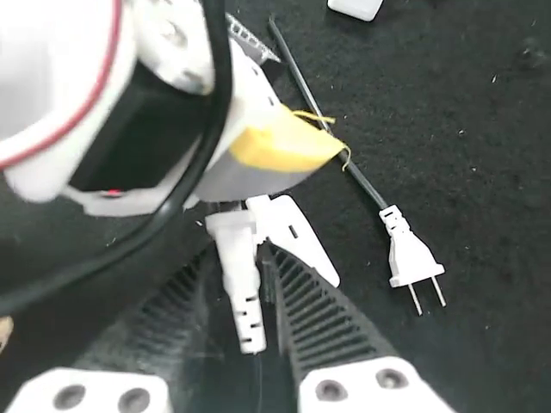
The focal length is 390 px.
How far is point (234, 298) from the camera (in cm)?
11.8
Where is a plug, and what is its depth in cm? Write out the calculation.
Position in the image: (411, 261)
Edges: (392, 274), (427, 247)
Apparent span = √((427 - 392)² + (274 - 247)²) = 44 px
Actual span ≈ 2.1 cm
Distance from the camera = focal length × actual span / apparent span = 390 × 2.1 / 44 = 18.6 cm
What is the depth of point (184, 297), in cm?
10.1
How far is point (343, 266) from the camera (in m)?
0.194
